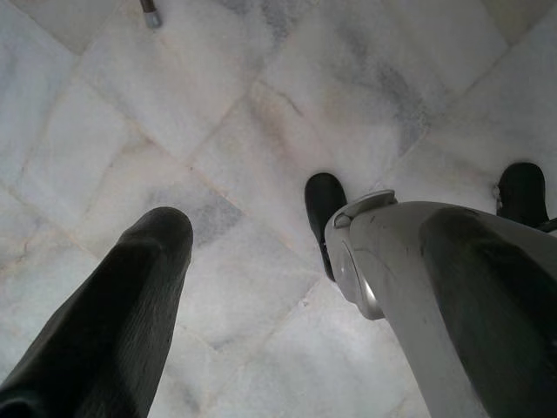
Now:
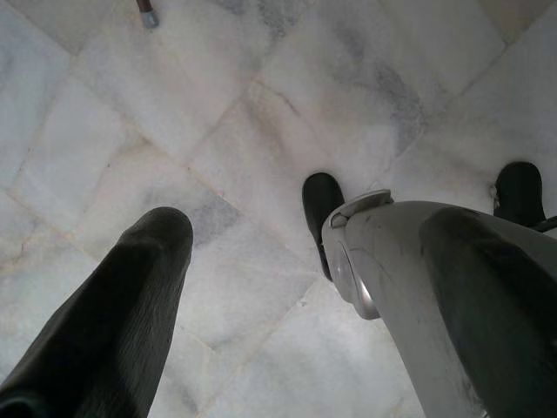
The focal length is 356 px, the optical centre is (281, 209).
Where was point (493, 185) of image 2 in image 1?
[496, 186]
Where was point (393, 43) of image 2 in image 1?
[396, 44]
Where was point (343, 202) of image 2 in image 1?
[346, 202]
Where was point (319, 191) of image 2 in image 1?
[322, 191]
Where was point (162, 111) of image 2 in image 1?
[165, 111]
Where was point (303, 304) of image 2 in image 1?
[305, 304]
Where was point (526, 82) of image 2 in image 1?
[530, 82]
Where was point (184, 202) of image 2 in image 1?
[186, 202]
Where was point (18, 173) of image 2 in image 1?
[21, 173]
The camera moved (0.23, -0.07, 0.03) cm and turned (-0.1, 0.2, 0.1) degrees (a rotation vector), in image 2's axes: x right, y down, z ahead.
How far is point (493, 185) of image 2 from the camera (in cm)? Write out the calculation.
In image 1: (496, 186)
Lens distortion: small
With the camera's turn undone = (496, 186) rotated by (0.1, -0.2, -0.1) degrees = (494, 185)
Shift in x = 494 − 493 = 1 px, too small to triangulate
Depth by eye ≈ 58.2 cm
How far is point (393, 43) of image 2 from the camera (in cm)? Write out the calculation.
In image 1: (396, 44)
Lens distortion: small
With the camera's turn undone = (396, 44) rotated by (0.1, -0.2, -0.1) degrees = (394, 43)
Shift in x = 394 − 393 = 1 px, too small to triangulate
Depth by eye ≈ 56.5 cm
